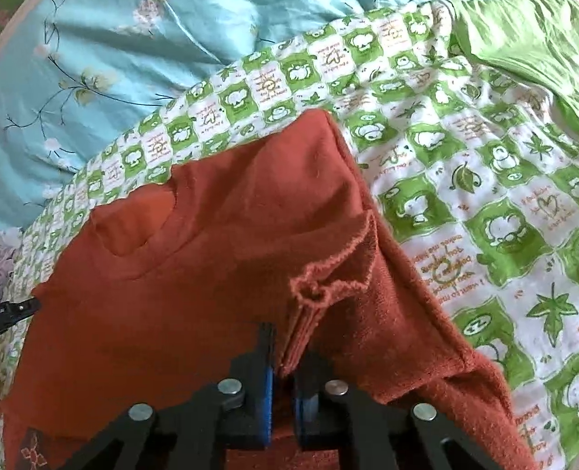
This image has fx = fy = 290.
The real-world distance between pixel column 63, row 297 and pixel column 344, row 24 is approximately 17 in.
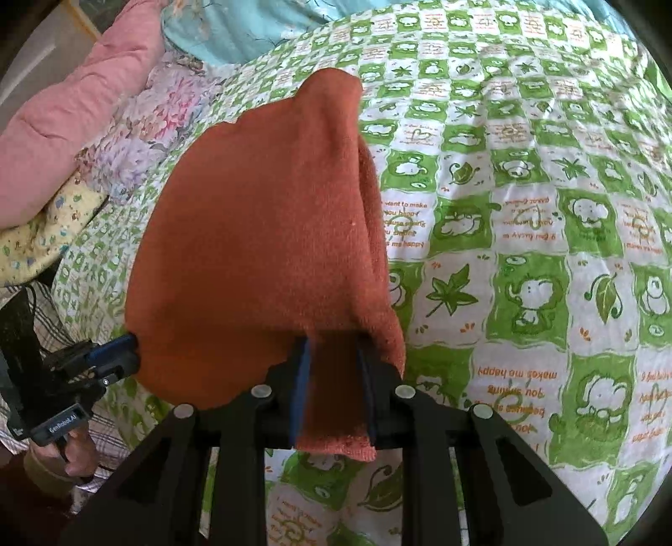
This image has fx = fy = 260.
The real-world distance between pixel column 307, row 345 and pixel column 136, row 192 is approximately 22 in.
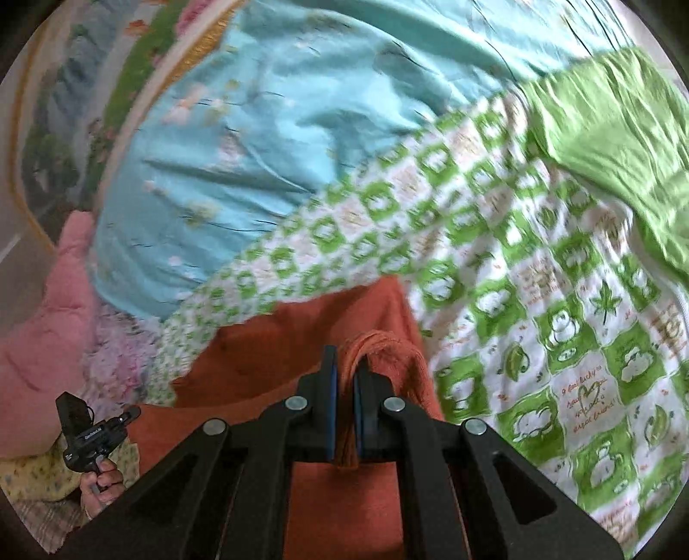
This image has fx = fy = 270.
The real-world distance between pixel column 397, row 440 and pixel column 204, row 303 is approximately 19 in.
